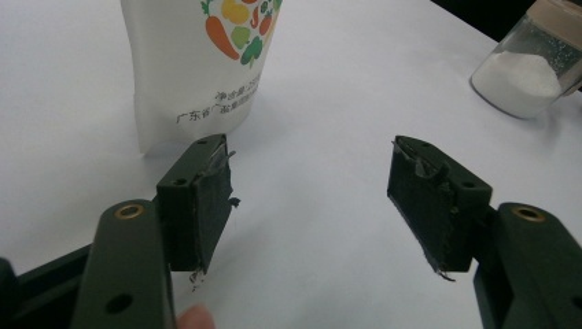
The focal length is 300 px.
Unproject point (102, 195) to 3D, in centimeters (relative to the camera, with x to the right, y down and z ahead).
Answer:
(-7.7, 1.2, 12.1)

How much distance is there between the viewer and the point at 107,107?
152mm

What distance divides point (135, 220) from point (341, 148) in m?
0.14

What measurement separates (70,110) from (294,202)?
0.12 m

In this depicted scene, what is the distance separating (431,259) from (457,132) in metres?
0.20

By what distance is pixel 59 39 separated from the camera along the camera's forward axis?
0.17m

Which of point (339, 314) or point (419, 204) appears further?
point (339, 314)

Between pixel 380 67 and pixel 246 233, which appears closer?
pixel 246 233

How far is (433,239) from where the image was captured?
0.09 metres

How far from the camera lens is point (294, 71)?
231 millimetres

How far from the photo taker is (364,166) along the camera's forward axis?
0.604 ft

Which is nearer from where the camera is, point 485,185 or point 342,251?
point 485,185

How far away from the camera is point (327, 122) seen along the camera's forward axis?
0.20 m

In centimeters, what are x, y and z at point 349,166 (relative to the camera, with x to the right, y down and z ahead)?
(3.5, 0.1, 18.0)

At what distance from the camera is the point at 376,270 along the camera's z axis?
13.9cm

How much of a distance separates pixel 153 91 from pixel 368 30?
294 mm

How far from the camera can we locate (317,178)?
16.5 cm

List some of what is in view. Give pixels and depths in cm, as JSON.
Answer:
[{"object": "pouch", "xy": [199, 67], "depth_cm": 11.9}]
